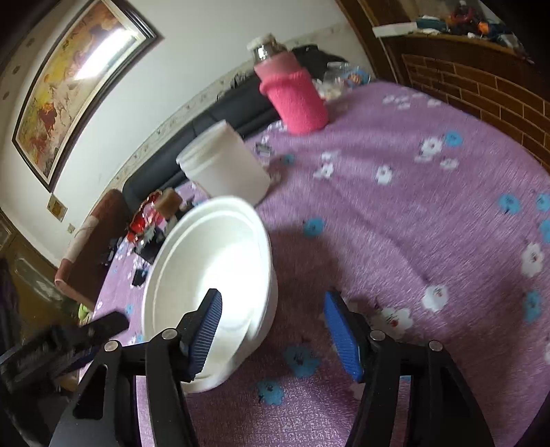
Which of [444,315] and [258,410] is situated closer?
[444,315]

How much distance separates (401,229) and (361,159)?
111 millimetres

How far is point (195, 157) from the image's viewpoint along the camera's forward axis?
21.8 cm

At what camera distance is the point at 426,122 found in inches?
7.30

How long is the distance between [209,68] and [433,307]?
1.605 m

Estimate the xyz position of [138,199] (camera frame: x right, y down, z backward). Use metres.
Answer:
(-1.007, -0.284, -1.350)

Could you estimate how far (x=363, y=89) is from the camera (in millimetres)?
344

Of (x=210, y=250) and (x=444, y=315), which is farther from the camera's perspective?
(x=210, y=250)

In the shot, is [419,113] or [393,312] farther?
[419,113]

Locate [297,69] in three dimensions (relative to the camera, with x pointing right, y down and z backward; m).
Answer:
(0.039, -0.259, -0.247)

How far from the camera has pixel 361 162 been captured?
0.698ft

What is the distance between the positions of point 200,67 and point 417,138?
4.874 feet

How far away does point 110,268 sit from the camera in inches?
20.12

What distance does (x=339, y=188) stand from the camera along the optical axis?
0.209 m

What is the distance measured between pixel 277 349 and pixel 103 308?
48.6 centimetres

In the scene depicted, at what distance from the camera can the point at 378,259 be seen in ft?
0.467

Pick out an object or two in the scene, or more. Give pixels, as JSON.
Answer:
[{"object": "brick counter", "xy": [481, 79]}]

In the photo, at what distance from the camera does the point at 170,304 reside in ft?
0.606
